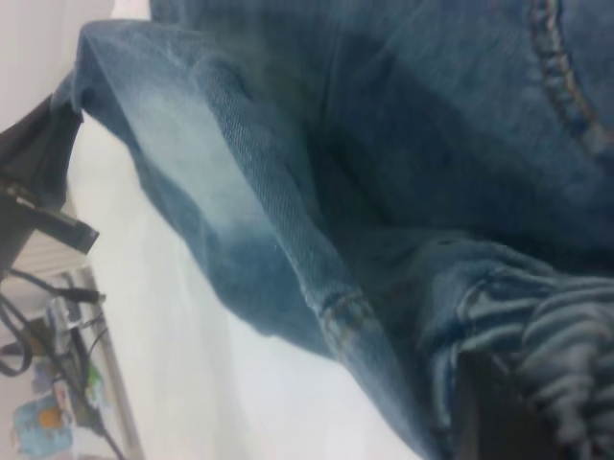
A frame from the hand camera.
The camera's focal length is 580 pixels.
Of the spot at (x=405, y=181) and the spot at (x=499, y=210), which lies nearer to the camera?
spot at (x=499, y=210)
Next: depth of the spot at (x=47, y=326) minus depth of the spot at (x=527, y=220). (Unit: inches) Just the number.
95
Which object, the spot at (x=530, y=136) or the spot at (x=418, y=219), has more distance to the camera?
spot at (x=418, y=219)
